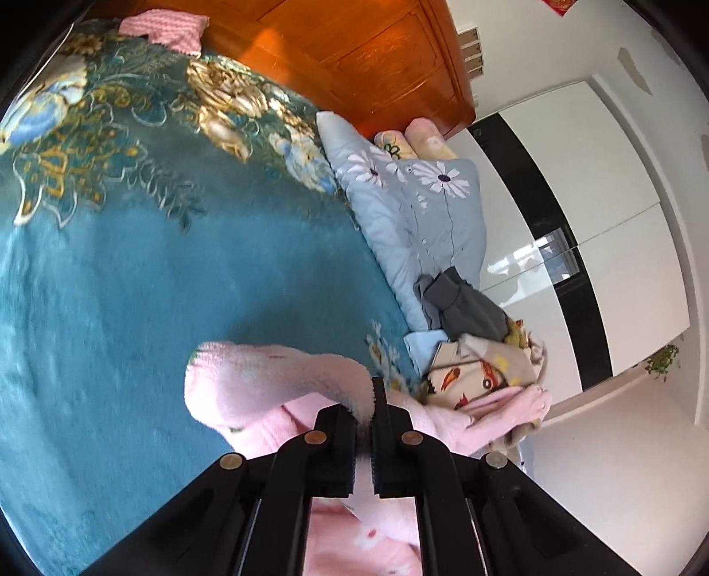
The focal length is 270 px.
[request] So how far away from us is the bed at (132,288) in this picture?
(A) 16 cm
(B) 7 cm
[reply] (A)
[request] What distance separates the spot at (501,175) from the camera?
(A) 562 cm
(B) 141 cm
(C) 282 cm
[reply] (B)
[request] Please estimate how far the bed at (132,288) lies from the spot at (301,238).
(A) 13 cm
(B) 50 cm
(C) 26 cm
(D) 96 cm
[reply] (C)
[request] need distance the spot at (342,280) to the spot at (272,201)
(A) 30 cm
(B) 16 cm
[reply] (B)
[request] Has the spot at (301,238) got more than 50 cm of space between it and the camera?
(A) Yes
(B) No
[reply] (B)
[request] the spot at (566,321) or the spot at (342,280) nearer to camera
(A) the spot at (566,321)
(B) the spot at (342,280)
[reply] (B)
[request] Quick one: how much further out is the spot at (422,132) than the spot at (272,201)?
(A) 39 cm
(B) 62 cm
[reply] (B)
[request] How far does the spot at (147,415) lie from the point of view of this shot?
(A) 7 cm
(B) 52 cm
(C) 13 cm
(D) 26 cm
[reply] (C)
